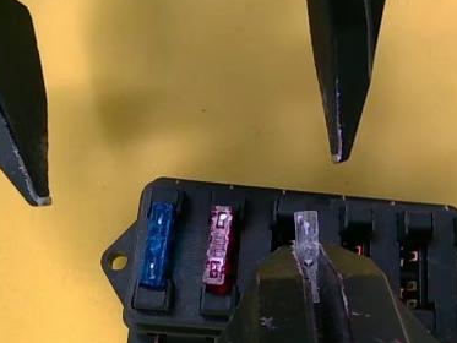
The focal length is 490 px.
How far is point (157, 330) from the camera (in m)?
0.121
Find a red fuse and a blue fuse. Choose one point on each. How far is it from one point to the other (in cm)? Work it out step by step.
Red fuse: at (219, 272), depth: about 12.1 cm
Blue fuse: at (157, 260), depth: about 12.1 cm
Gap across the image: about 1.6 cm
Depth gap = 12.1 - 12.1 = 0.0 cm
Distance = sqrt(gap across the image^2 + depth gap^2) = sqrt(1.6^2 + 0.0^2) = 1.6 cm
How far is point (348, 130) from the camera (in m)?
0.116
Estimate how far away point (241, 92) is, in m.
0.161
